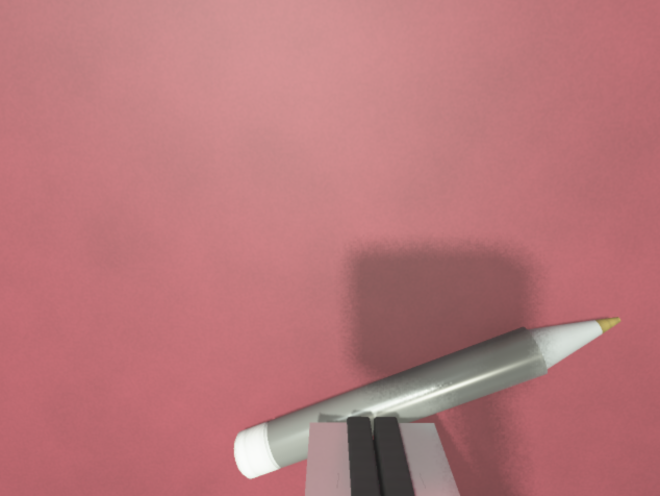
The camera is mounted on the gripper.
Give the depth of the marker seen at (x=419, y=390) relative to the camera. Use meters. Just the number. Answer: 0.107
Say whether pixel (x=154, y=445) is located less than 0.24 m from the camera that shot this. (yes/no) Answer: yes
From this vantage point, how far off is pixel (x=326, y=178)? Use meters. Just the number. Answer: 0.106
